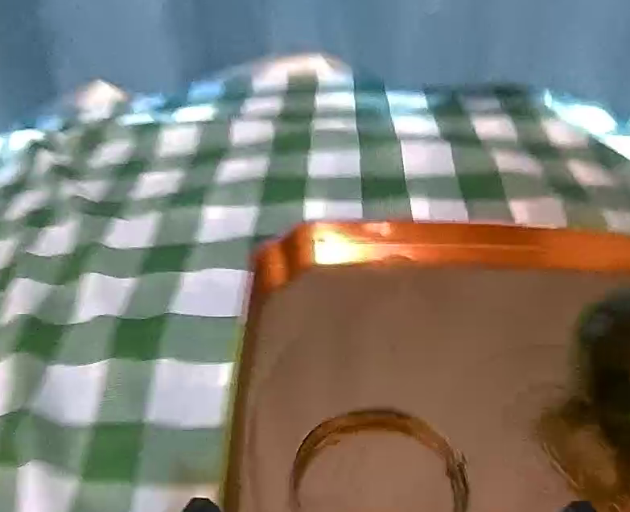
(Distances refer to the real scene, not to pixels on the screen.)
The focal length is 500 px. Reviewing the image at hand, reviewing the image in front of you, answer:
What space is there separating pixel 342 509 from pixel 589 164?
0.295 m

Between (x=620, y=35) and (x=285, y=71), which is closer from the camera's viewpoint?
(x=620, y=35)

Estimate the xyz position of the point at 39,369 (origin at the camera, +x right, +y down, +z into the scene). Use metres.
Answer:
(-0.134, 0.046, 0.206)

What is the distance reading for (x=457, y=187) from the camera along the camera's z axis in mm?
292

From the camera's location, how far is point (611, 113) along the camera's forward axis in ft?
1.268

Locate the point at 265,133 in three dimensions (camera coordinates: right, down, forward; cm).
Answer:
(-3.9, -9.3, 36.4)

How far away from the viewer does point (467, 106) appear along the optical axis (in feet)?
1.255

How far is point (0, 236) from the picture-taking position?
1.019 feet

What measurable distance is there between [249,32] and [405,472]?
38.3 cm

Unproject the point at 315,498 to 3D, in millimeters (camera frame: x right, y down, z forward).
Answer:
(-1, 83, 157)

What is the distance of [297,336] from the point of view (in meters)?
0.215

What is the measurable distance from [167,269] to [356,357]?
4.46 inches

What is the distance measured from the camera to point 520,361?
0.642ft

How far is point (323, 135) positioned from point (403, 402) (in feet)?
0.734

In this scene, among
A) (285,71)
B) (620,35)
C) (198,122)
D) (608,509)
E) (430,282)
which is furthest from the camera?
(285,71)

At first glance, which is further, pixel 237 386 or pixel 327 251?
pixel 327 251

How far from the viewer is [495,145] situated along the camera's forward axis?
333 mm

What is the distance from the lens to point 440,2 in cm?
31.8

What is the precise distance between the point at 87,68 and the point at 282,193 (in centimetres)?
28.4

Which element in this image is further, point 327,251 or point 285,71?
point 285,71

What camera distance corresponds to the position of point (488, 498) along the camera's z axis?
5.91 inches

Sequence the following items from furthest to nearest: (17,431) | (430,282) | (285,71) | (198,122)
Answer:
(285,71), (198,122), (430,282), (17,431)

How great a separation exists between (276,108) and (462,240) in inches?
8.68
